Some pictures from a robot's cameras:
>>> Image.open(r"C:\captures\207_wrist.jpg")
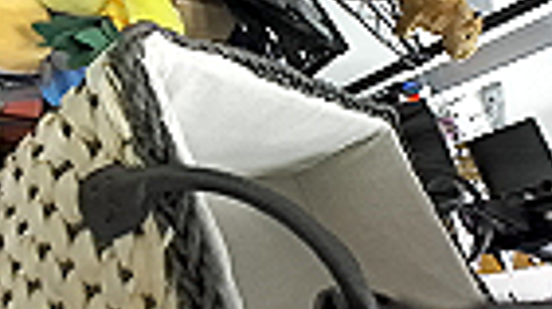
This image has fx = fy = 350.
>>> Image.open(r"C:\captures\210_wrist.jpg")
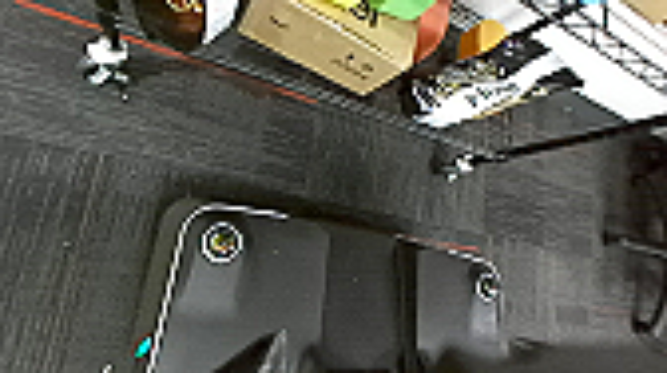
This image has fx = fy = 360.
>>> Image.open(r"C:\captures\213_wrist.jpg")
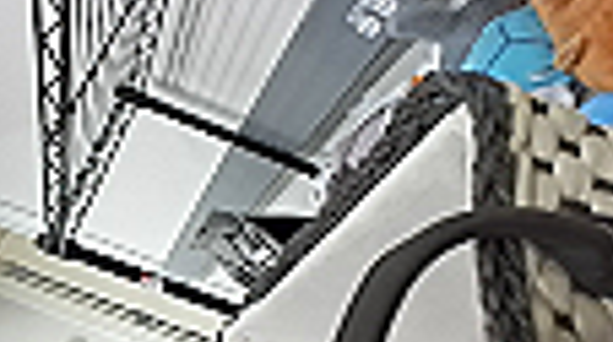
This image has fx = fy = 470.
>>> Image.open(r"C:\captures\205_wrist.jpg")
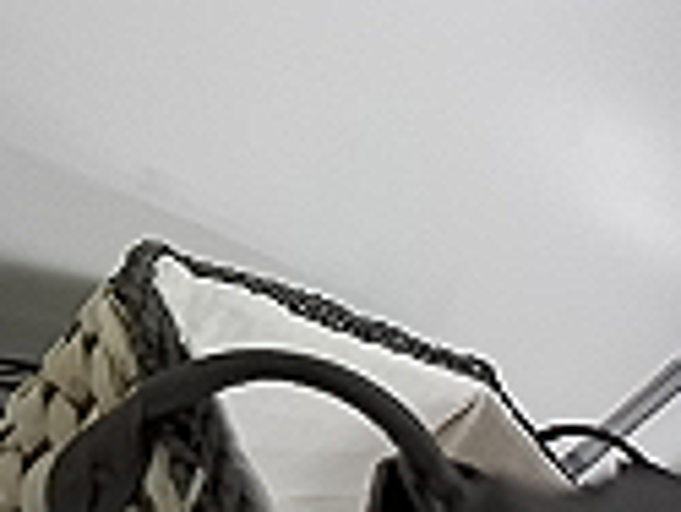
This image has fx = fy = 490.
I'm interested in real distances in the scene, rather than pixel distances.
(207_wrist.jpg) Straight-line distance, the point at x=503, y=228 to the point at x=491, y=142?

About 1785 millimeters.

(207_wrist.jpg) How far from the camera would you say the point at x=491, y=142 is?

I'd estimate 1897 millimeters.

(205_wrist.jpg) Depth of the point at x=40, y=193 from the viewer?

301 millimeters, roughly.

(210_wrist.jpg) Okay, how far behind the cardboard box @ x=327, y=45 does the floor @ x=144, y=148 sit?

My estimate is 149 millimeters.

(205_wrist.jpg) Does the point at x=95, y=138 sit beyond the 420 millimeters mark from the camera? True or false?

False.

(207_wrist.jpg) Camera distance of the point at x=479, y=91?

2066 millimeters from the camera.

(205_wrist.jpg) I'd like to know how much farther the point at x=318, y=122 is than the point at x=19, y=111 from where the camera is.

That's about 87 millimeters.

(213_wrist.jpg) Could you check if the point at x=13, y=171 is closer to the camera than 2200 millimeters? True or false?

True.

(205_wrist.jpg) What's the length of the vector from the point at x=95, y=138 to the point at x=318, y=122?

They're about 150 millimeters apart.

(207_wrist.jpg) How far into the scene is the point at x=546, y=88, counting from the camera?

Approximately 2369 millimeters.

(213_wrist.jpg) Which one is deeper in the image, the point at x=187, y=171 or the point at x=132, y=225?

The point at x=132, y=225 is farther.

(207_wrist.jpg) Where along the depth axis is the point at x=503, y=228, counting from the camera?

381 millimeters, roughly.

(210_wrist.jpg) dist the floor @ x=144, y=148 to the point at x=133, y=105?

roughly 93 millimeters

